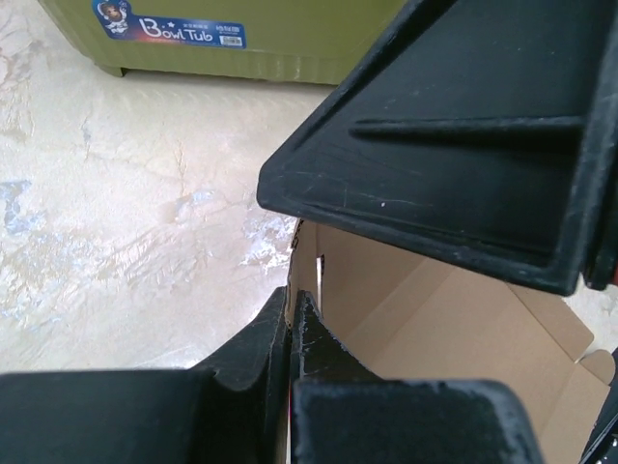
Can you tell if the spot at pixel (362, 75) is closer to the camera than the spot at pixel (530, 51)?

no

Can you tell if the spot at pixel (414, 126) is closer to the camera than the spot at pixel (98, 88)?

yes

Can you tell if the spot at pixel (347, 93) is closer to the camera than the spot at pixel (549, 419)?

yes

Distance of the spot at pixel (360, 139) from the lens in inches? No need to be exact. Use a full sentence.

Looking through the camera, the spot at pixel (360, 139) is about 3 inches away.

What's the straight distance from the spot at pixel (549, 419) over to the spot at pixel (362, 75) in inches? No need to be exact. Use a full sentence.

The distance of the spot at pixel (549, 419) from the spot at pixel (362, 75) is about 13 inches.

Measure the straight-line distance from the spot at pixel (98, 88) to the spot at pixel (360, 139). Measure in inches. No need to be exact. Use a full sentence.

As the crow flies, the spot at pixel (98, 88) to the spot at pixel (360, 139) is 16 inches.

